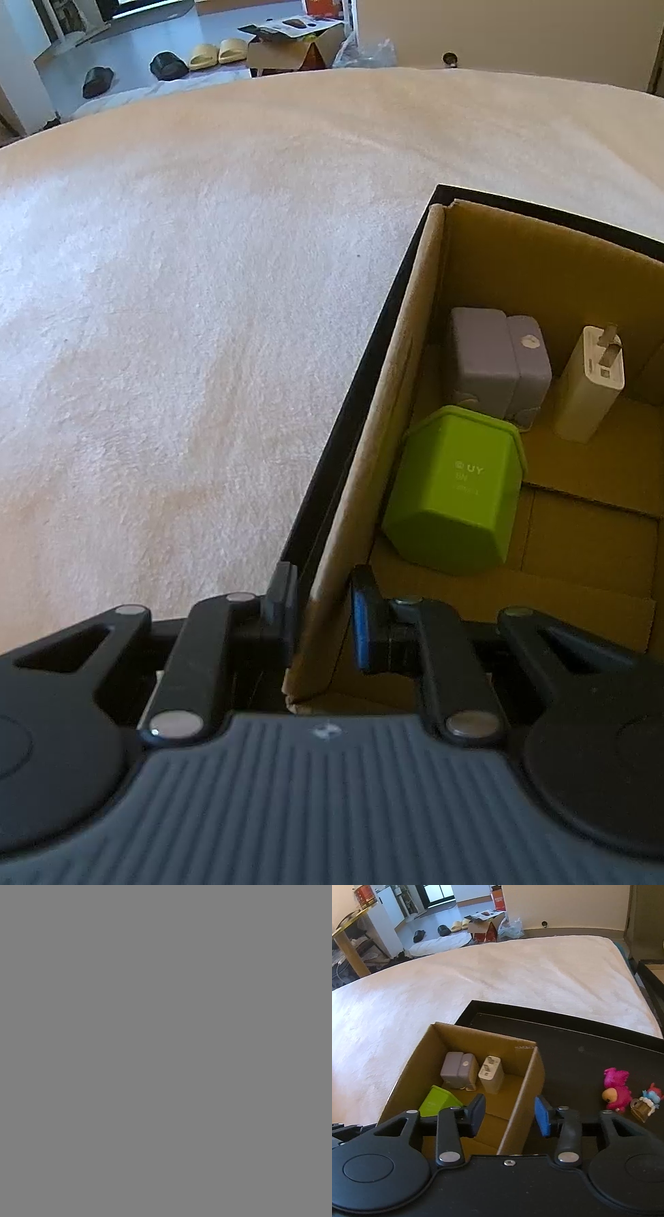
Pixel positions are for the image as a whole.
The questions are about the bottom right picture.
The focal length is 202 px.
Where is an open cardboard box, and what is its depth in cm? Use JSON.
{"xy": [531, 1072], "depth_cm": 19.4}
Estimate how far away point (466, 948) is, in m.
0.512
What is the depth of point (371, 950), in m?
1.189
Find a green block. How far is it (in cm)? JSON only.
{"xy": [437, 1102], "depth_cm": 23.2}
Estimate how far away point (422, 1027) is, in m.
0.379
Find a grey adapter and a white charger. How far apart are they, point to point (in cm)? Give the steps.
Grey adapter: pixel (458, 1071), depth ~ 25.4 cm
White charger: pixel (491, 1079), depth ~ 23.9 cm
Difference in the image plane ~ 4.5 cm
Depth difference = 25.4 - 23.9 = 1.5 cm
Straight-line distance = sqrt(difference in the image plane**2 + depth difference**2) = sqrt(4.5**2 + 1.5**2) = 4.7 cm
